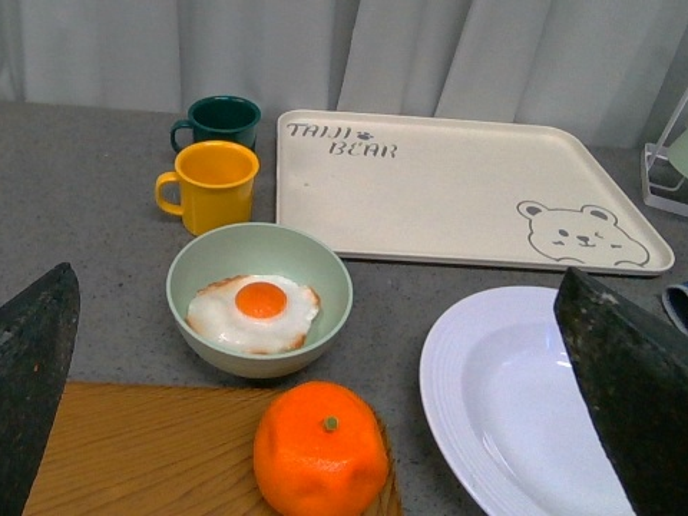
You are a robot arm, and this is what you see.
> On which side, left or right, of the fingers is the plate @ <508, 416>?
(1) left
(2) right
2
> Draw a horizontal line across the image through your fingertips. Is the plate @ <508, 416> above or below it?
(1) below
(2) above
1
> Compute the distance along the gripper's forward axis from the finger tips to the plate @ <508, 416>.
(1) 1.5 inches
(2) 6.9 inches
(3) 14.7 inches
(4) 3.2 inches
2
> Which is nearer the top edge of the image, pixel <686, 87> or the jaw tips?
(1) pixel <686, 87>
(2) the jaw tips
1
